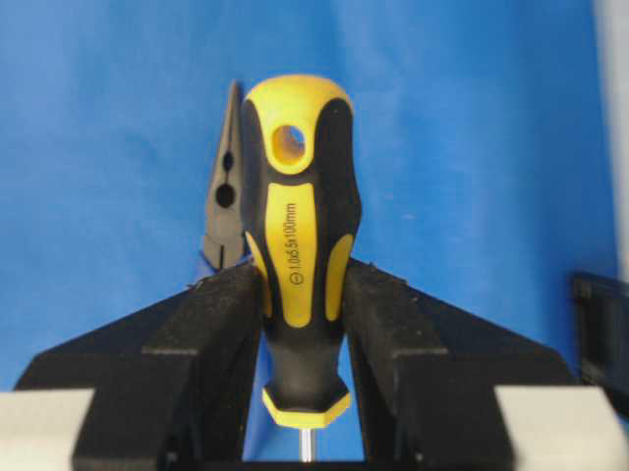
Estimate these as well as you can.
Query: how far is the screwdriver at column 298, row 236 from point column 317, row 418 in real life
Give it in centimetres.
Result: 4.5
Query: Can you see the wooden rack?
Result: no
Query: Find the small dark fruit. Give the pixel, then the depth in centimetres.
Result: not in this picture
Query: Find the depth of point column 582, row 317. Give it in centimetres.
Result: 25.2
